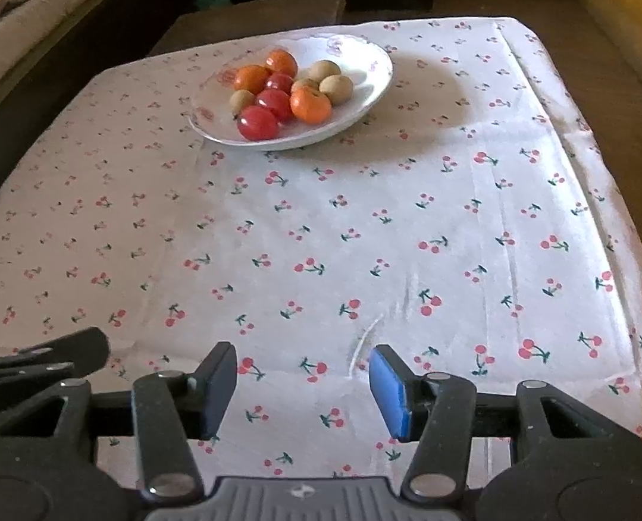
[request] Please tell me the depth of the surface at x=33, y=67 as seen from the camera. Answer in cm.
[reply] 48.4 cm
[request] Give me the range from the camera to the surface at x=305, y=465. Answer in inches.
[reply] 8.4 in
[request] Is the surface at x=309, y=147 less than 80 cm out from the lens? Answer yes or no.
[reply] yes
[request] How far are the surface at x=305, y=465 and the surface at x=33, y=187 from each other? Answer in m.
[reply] 0.398 m
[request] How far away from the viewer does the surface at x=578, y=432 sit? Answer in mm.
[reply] 69 mm
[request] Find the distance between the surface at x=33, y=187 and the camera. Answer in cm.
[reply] 39.8 cm
